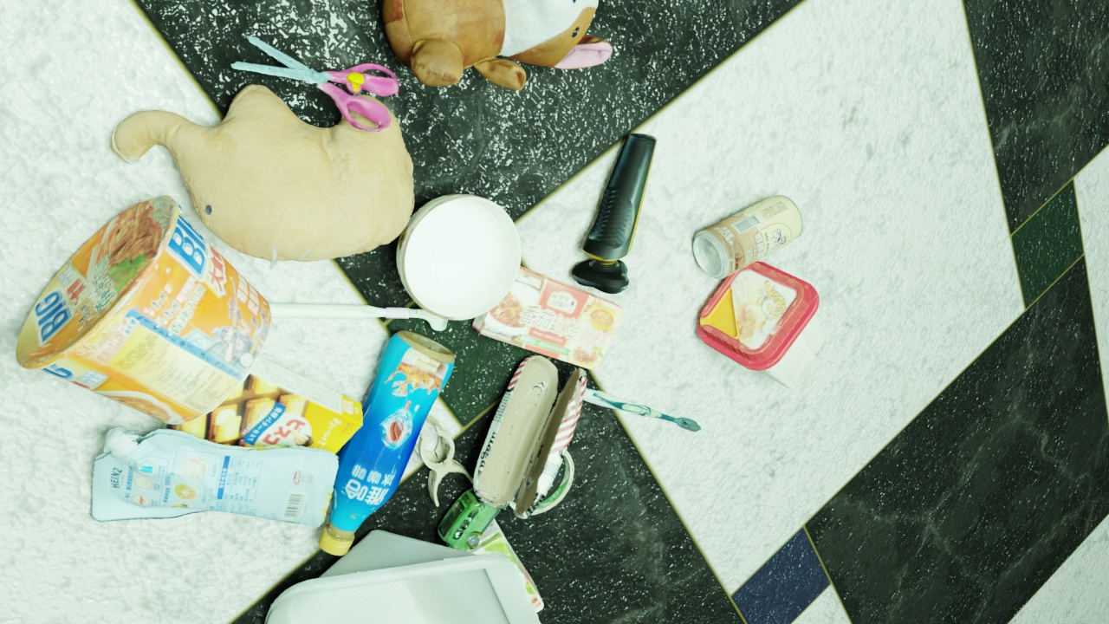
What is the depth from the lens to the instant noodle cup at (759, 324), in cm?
92.0
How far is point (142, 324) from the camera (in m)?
0.535
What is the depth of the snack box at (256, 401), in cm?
69.0
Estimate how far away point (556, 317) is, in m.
0.805
